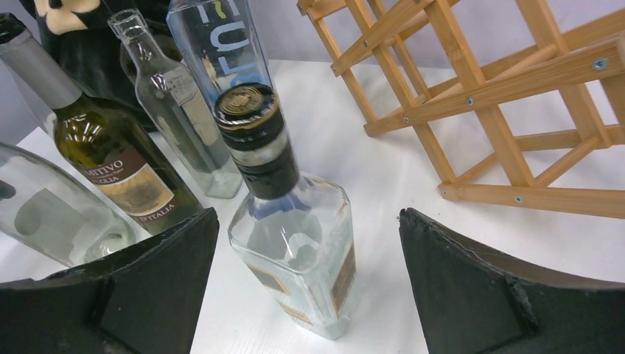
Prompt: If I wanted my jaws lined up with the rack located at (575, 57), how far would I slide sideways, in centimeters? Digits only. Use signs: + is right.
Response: +17.0

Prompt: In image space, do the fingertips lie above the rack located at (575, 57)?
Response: no

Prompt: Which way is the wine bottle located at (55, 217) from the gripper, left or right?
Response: left

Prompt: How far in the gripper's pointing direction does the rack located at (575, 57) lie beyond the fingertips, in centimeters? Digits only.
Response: 10.5

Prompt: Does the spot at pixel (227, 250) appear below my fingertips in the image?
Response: yes

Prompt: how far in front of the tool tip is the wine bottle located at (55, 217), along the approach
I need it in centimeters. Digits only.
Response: 9.7

